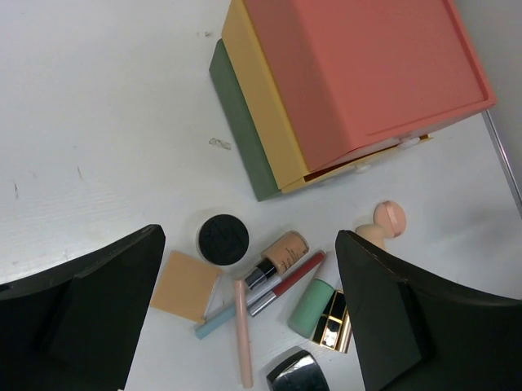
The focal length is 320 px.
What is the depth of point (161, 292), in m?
0.365
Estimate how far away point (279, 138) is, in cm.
32.7
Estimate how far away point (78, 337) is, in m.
0.083
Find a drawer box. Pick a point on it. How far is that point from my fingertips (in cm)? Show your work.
Where the fingertips would meet: pixel (247, 234), depth ≈ 14.9 cm
Drawer box: pixel (359, 73), depth ≈ 25.2 cm
Forward = object depth - fingertip depth = 25.2 - 14.9 = 10.3 cm
Right of the fingertips ≈ 8.4 cm
Down from the fingertips ≈ -11.5 cm
Total distance = sqrt(forward^2 + right^2 + down^2) = sqrt(10.3^2 + 8.4^2 + (-11.5)^2) = 17.6 cm
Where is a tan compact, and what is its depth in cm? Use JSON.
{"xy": [184, 284], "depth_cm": 37.5}
